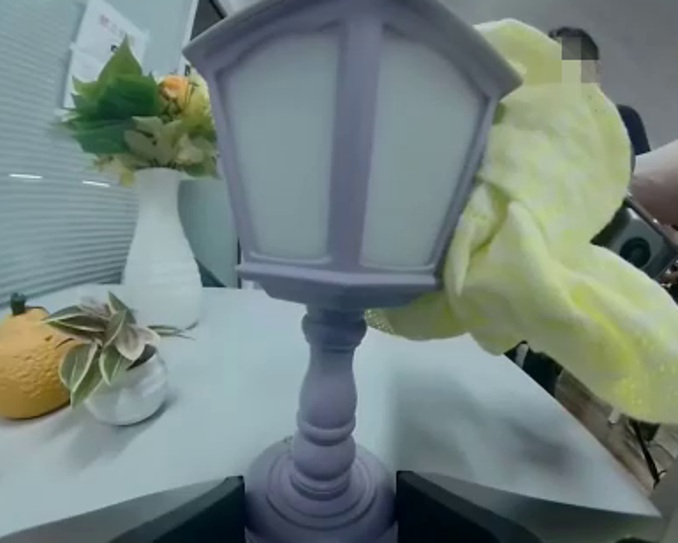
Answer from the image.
Tell me which of the small lavender lantern-style lamp at (349, 156) and point (208, 168) sits nearer to the lens.
The small lavender lantern-style lamp at (349, 156)
Depth estimate for point (97, 242), please.
71.4 centimeters
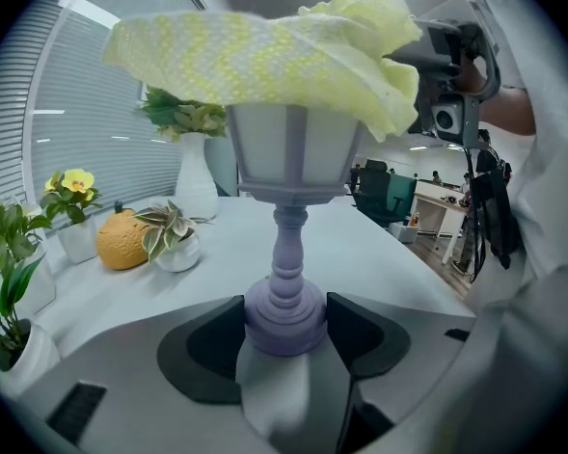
Tell me which of the turned stem at (284, 255) and point (214, 246) sits nearer to the lens.
The turned stem at (284, 255)
Depth estimate for point (223, 201), please.
51.7 centimeters
